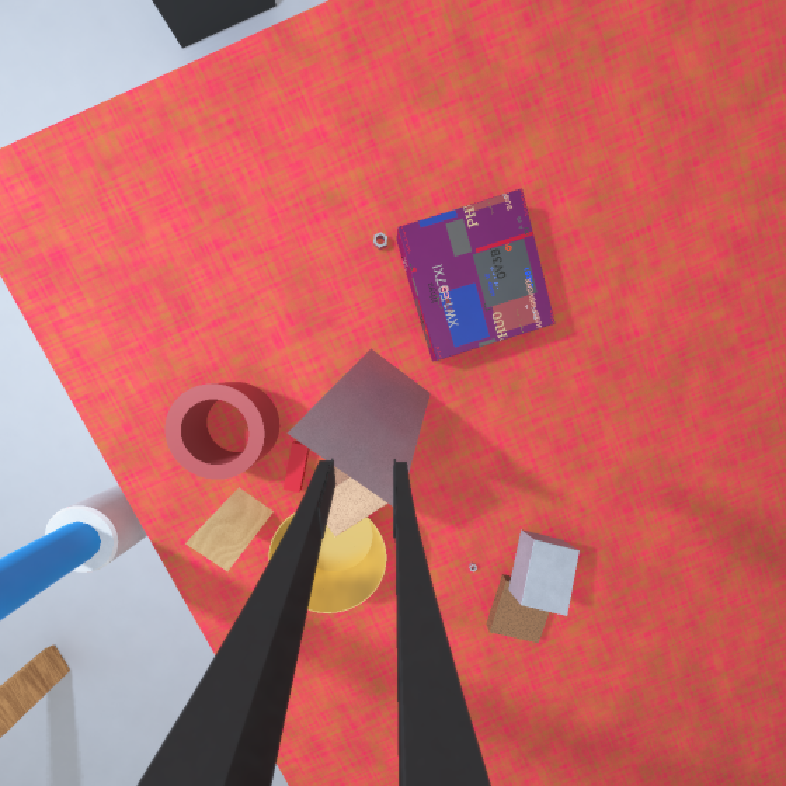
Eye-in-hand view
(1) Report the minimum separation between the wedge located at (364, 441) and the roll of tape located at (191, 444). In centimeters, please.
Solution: 7.2 cm
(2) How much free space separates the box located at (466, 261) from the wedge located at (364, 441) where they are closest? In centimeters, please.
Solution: 3.4 cm
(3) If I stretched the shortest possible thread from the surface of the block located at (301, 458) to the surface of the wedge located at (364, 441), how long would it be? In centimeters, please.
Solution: 6.2 cm
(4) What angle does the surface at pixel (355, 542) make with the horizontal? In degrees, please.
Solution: 0°
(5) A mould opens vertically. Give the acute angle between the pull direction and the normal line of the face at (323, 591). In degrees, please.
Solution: 69°
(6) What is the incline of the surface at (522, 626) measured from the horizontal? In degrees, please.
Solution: 0°
